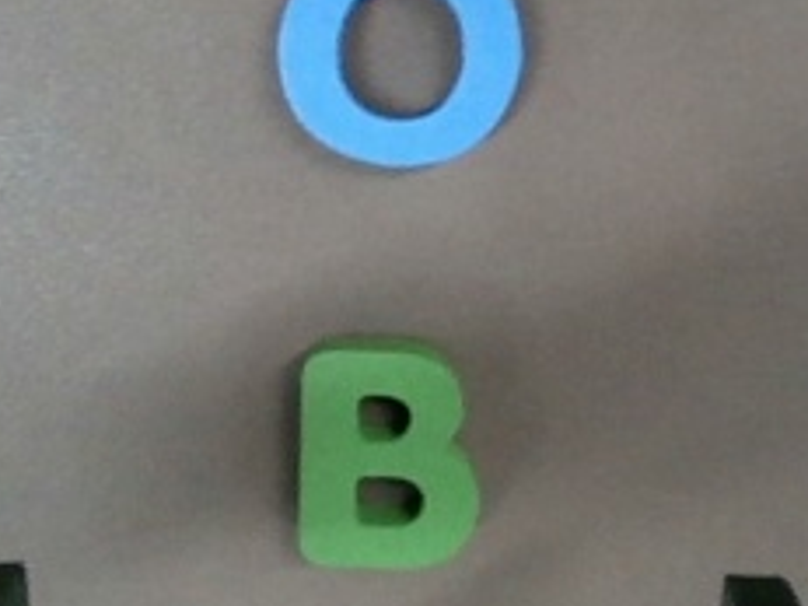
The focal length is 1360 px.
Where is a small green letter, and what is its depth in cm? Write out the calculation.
Position in the image: (390, 485)
Endpoints: (388, 338), (388, 569)
Size in the image = 569 − 338 = 231 px
Actual size ≈ 3.3 cm
Distance from the camera = focal length × actual size ÷ size in the image = 1360 × 3.3 ÷ 231 = 19.4 cm
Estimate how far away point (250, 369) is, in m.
0.20
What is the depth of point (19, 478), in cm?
19.7
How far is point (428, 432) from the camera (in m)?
0.19
